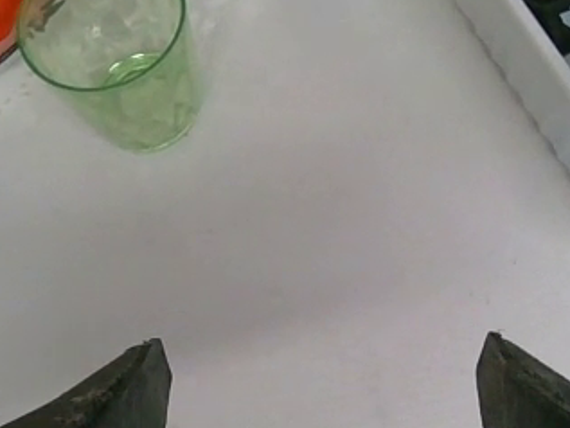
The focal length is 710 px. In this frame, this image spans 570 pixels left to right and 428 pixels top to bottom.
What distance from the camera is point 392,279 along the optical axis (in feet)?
1.070

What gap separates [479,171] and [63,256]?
0.677ft

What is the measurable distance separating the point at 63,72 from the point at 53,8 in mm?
29

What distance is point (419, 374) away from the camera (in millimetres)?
309

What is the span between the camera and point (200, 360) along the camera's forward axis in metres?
0.320

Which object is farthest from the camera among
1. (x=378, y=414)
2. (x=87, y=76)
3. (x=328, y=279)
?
(x=87, y=76)

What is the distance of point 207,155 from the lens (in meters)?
0.358

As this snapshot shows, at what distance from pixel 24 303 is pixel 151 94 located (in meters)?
0.120

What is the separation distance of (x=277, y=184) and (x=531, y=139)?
125 mm

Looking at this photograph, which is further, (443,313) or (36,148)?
(36,148)

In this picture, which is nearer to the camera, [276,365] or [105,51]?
[276,365]

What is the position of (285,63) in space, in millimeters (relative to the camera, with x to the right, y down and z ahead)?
(0, -78, 373)

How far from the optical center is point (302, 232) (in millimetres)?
339

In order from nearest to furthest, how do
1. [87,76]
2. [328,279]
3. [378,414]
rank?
[378,414] → [328,279] → [87,76]

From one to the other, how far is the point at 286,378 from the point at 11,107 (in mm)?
206

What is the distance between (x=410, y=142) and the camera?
1.150 feet

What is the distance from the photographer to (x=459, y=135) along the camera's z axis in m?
0.349

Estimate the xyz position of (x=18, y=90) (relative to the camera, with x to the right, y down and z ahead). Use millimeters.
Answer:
(-142, -65, 380)

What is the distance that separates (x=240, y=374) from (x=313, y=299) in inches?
1.91

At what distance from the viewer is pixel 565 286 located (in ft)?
1.042

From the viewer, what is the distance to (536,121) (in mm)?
337

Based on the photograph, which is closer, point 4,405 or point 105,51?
point 4,405

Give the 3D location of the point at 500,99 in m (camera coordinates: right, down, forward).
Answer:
(0.107, -0.056, 0.353)
